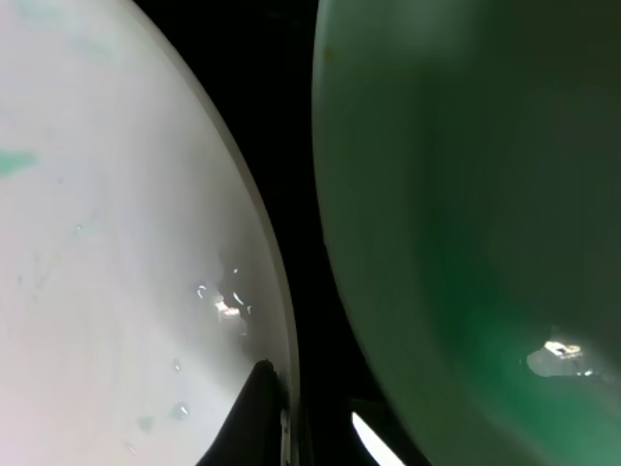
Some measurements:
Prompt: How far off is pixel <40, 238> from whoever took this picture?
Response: ~10.6 cm.

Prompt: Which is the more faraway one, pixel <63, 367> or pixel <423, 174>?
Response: Pixel <63, 367>.

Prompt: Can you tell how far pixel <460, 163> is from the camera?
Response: ~9.0 cm.

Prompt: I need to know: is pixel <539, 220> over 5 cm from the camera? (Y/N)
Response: Y.

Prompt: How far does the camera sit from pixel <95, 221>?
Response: ~10.3 cm.

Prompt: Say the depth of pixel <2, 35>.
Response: ~9.5 cm.

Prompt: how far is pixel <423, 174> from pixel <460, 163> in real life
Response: ~0.8 cm.

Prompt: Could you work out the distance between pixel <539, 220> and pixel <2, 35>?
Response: ~12.1 cm.

